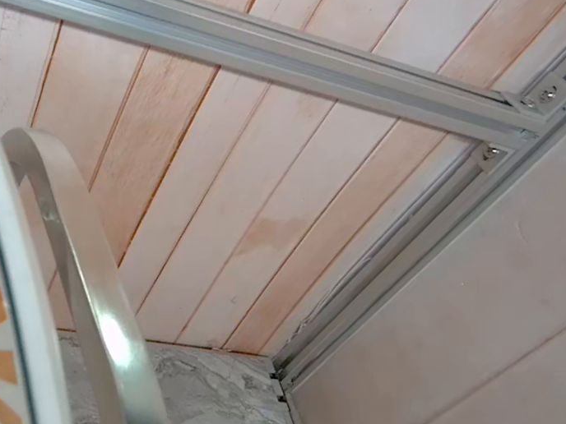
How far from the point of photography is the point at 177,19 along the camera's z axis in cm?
39.5

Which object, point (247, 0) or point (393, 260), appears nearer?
point (247, 0)

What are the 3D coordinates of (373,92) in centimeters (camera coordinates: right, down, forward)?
(6.5, -9.2, 50.8)

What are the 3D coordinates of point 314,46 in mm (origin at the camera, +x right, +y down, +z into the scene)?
(19, -122, 469)

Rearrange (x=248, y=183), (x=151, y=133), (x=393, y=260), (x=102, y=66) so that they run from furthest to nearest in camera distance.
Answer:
(x=393, y=260)
(x=248, y=183)
(x=151, y=133)
(x=102, y=66)

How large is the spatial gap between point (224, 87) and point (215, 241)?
0.603 feet

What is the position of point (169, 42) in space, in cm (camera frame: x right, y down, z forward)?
(-8.1, -11.7, 40.2)

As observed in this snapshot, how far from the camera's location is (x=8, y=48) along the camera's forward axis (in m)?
0.39

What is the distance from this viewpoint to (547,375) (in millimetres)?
590

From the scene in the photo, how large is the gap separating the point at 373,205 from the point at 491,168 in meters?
0.11

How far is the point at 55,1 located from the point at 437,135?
397mm

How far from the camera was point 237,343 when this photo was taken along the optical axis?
0.75 meters

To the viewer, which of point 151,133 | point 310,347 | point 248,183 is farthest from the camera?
point 310,347

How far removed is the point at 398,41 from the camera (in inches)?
20.68

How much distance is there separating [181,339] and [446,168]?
0.34 m

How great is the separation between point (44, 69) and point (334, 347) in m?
0.49

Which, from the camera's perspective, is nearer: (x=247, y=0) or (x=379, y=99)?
(x=247, y=0)

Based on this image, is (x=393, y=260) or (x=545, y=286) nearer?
(x=545, y=286)

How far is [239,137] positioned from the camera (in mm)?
539

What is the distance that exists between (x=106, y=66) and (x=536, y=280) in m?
0.42

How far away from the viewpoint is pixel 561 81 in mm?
580

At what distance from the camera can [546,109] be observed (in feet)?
1.92

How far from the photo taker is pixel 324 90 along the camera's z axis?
0.49 metres
